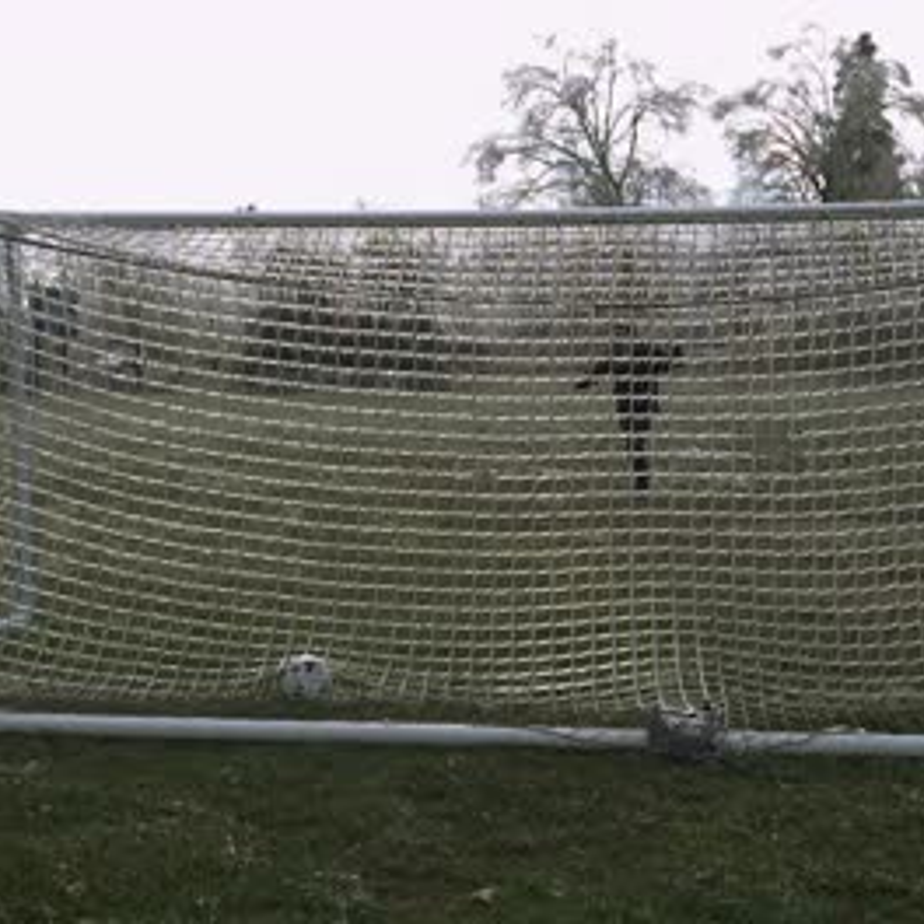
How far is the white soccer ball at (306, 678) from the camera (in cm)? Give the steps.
Edges: (279, 675), (333, 675)
Real span ≈ 20.8 cm
Span in the image = 333 − 279 = 54 px
Focal length ≈ 1410 px
Distance = focal length × real span ÷ span in the image = 1410 × 20.8 ÷ 54 = 543.1 cm
